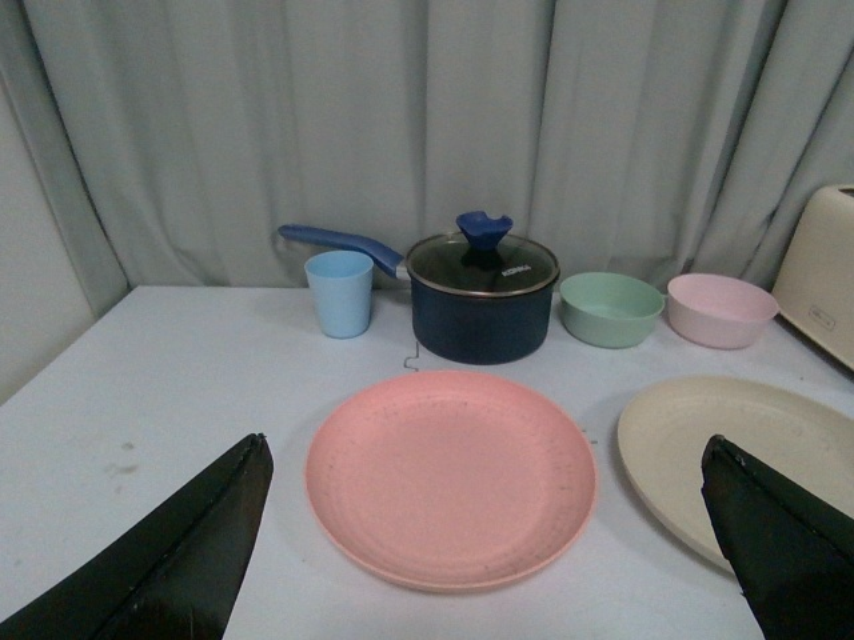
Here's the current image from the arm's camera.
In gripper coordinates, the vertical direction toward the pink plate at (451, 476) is down.
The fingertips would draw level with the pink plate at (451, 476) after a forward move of 245 millimeters.
